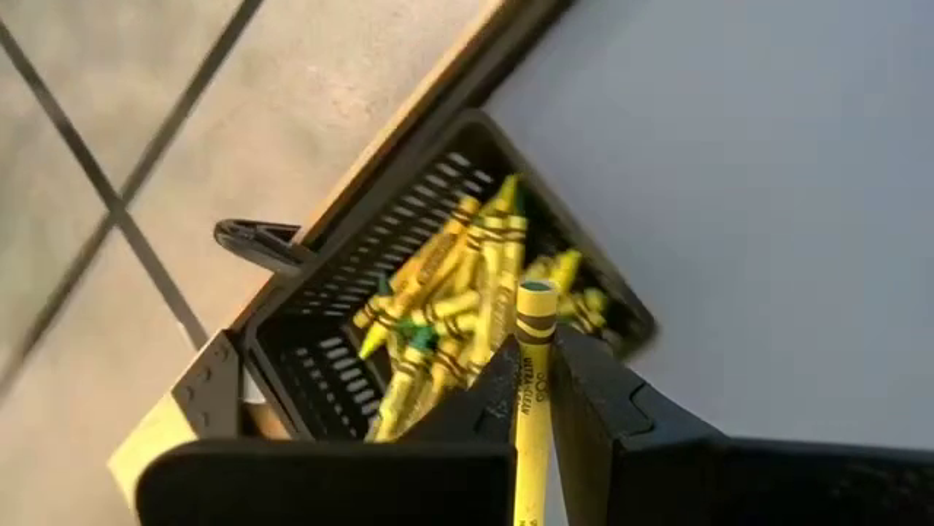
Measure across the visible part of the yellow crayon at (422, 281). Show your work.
Real size ≈ 9.7 cm
Opposite edges: (371, 354), (478, 204)
Size in the image = √((478 − 371)² + (354 − 204)²) = 184 px
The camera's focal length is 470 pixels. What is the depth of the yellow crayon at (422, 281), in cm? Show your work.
Depth = focal length × real size / size in the image = 470 × 9.7 / 184 = 24.8 cm
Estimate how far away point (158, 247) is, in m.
1.49
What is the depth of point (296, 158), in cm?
128.9
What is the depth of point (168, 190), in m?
1.48
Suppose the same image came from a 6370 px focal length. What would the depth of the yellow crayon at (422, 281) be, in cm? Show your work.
Depth = focal length × real size / size in the image = 6370 × 9.7 / 184 = 335.8 cm
